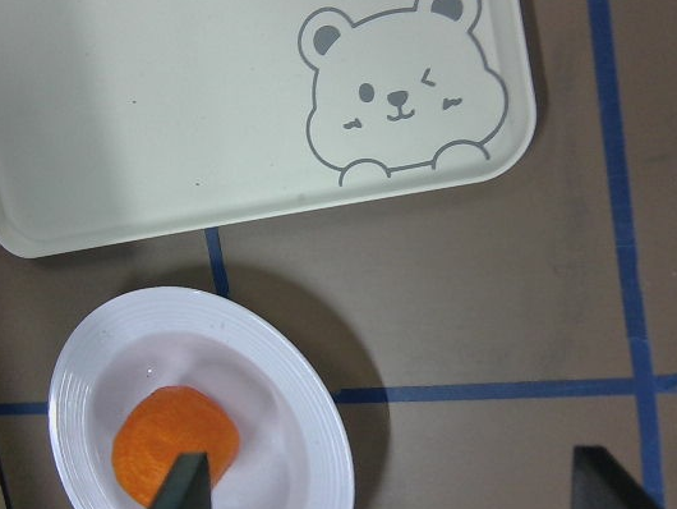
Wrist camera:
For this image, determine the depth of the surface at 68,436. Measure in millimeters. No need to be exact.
417 mm
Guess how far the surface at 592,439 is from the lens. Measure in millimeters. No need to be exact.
335 mm
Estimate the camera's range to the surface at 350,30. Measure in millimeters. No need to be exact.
333 mm
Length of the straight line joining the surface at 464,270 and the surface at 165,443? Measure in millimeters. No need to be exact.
200 mm
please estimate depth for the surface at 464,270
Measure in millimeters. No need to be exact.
340 mm
